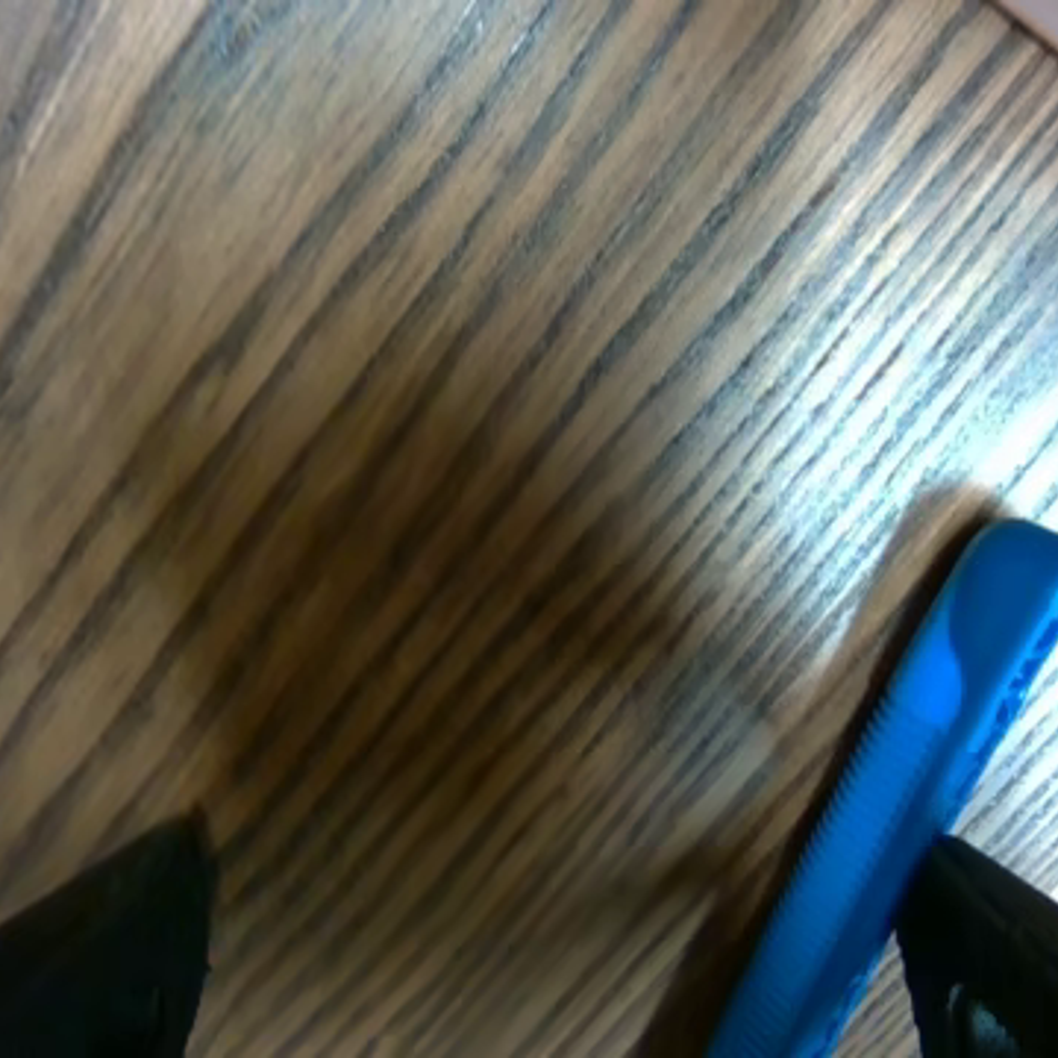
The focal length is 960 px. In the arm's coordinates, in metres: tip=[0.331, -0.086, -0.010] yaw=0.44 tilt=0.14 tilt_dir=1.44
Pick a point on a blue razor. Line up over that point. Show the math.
Blue razor: at (1021, 577)
Spot straight below the gripper: (548, 838)
Offset right in the picture ≈ 0.043 m
Offset up in the picture ≈ 0.032 m
Picture right, in the arm's axes = (cos(yaw), sin(yaw)) = (cos(0.44), sin(0.44)) = (0.905, 0.426)
Picture up, in the arm's axes = (-sin(yaw), cos(yaw)) = (-0.426, 0.905)
Move = offset right × picture right + offset up × picture up = 0.043 × (0.905, 0.426) + 0.032 × (-0.426, 0.905) = (0.025, 0.047) m
Target = tip + move = (0.331, -0.086) + (0.025, 0.047) = (0.356, -0.039) m
Length of the move = √(0.025² + 0.047²) = 0.053 m
Lined up before the move (within 0.02 m)? 0.053 ≥ 0.02, so no
